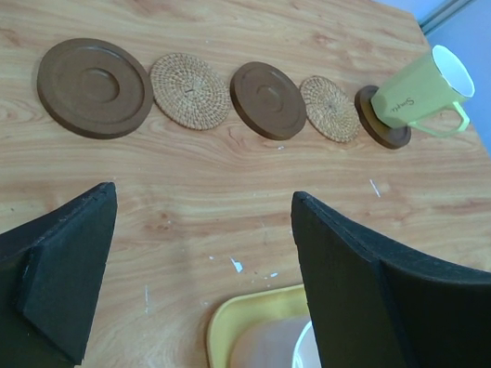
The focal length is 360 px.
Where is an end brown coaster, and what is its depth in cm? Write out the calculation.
Pixel: (391, 138)
Endpoints: (358, 92), (401, 146)
Apparent size = sqrt((401 - 358)^2 + (146 - 92)^2) = 69 px
Actual size: about 10.5 cm
Depth = focal length * actual size / apparent size = 360 * 10.5 / 69 = 54.8 cm
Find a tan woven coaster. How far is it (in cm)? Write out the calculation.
Pixel: (191, 93)
Endpoints: (157, 60), (220, 123)
Apparent size = sqrt((220 - 157)^2 + (123 - 60)^2) = 89 px
Actual size: about 9.9 cm
Depth = focal length * actual size / apparent size = 360 * 9.9 / 89 = 40.0 cm
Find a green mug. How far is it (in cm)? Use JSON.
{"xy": [434, 84], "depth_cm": 46.2}
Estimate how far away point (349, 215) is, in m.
0.443
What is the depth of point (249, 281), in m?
0.343
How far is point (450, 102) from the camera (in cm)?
47.0
